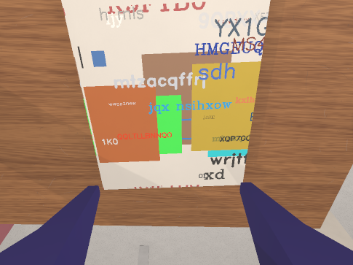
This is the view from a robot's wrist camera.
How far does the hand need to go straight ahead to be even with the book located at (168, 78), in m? 0.103 m.
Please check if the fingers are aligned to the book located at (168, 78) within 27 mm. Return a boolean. True
